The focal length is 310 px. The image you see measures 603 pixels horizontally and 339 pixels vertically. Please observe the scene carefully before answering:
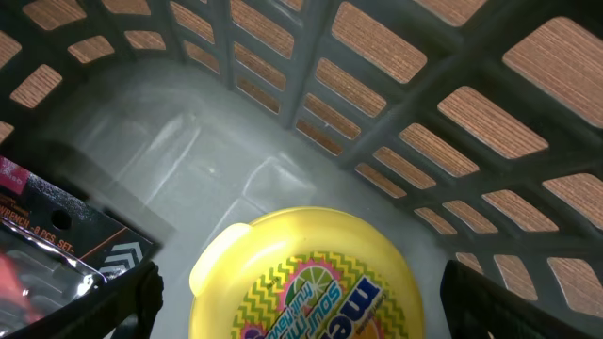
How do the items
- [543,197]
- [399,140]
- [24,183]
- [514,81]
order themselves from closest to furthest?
1. [514,81]
2. [543,197]
3. [399,140]
4. [24,183]

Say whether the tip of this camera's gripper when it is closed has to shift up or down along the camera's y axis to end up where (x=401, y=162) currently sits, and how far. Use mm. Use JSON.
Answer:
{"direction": "up", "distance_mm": 37}

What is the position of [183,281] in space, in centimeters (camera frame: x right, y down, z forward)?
(-5.9, 5.5, 15.1)

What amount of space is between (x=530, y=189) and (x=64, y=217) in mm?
184

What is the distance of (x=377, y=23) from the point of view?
0.074 meters

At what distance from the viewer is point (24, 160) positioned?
0.464 feet

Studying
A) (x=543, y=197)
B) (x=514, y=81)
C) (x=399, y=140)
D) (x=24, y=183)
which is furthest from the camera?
(x=24, y=183)

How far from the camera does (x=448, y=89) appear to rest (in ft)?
0.252

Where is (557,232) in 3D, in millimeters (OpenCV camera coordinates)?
(81, 20, 95)

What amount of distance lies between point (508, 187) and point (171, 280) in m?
0.148

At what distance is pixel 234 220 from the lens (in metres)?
0.158

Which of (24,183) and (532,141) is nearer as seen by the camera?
(532,141)

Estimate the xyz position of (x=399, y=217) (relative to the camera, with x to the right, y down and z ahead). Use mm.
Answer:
(51, 25, 161)

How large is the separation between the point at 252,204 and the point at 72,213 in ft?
0.273

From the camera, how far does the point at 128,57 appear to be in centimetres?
15.2

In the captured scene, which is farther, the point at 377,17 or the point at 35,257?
the point at 35,257

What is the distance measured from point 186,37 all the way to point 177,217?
0.284 ft

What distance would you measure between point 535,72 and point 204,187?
14.1cm

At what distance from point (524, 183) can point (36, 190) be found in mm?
191

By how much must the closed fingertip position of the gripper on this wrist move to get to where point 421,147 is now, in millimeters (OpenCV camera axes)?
(42, -41, 8)

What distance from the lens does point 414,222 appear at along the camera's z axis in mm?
158

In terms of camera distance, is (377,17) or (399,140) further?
(399,140)

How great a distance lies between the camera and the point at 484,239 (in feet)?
0.410

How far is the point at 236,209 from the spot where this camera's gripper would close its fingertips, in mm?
73

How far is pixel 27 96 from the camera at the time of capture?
0.134 meters

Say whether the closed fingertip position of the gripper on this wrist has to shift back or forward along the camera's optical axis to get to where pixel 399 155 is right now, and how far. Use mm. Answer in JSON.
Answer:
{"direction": "forward", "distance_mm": 20}

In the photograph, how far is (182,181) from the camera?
158mm
